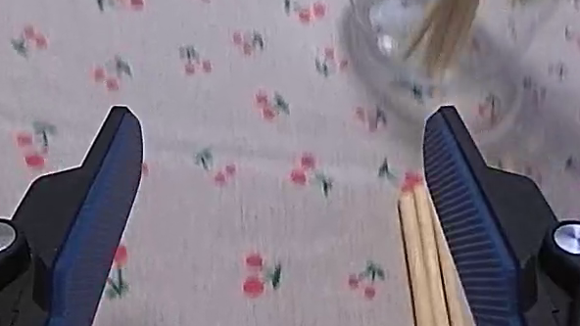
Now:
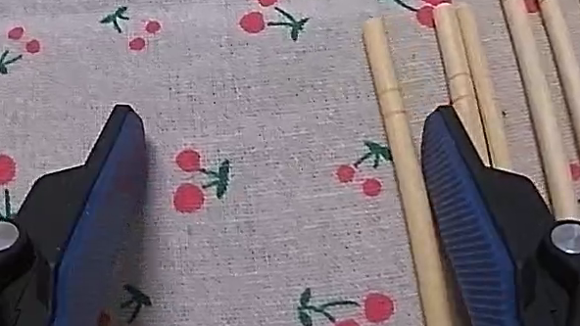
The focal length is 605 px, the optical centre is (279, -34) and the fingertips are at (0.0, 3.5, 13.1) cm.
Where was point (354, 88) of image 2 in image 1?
[361, 227]
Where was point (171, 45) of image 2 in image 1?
[244, 185]
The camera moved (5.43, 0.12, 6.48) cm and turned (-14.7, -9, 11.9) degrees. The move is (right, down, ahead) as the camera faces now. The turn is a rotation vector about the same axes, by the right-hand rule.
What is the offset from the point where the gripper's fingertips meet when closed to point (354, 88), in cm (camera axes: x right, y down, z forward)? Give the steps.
In image 1: (361, 227)
Lens distortion: too large to triangulate
Estimated depth ≈ 13.4 cm
Right of the camera = (x − centre x) × depth ÷ focal length = (354 − 279) × 13.4 ÷ 605 = 1.7 cm
Down from the camera = (y − centre y) × depth ÷ focal length = (88 − (-34)) × 13.4 ÷ 605 = 2.7 cm
Offset = (right, down, depth) − fingertips = (1.7, 2.7, 13.4) − (0.0, 3.5, 13.1) = (1.7, -0.8, 0.3) cm
Between the fingers? maybe
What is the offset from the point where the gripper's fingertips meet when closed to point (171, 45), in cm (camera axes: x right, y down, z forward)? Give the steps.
In image 1: (244, 185)
Lens distortion: small
Without the rotation = (244, 185) rotated by (14.7, 9, -11.9) degrees = (367, 16)
Disparity in x = 367 − 171 = 196 px
Pixels from centre = 367 − 279 = 88 px
Depth = (focal length × move right − pixels from centre × move ahead) ÷ disparity = (605 × 5.43 − 88 × 6.48) ÷ 196 = (3285.15 − 570.24) ÷ 196 = 2714.91 ÷ 196 = 13.9 cm
Right of the camera = (x − centre x) × depth ÷ focal length = (171 − 279) × 13.9 ÷ 605 = -2.5 cm
Down from the camera = (y − centre y) × depth ÷ focal length = (45 − (-34)) × 13.9 ÷ 605 = 1.8 cm
Offset = (right, down, depth) − fingertips = (-2.5, 1.8, 13.9) − (0.0, 3.5, 13.1) = (-2.5, -1.7, 0.8) cm
Between the fingers? maybe
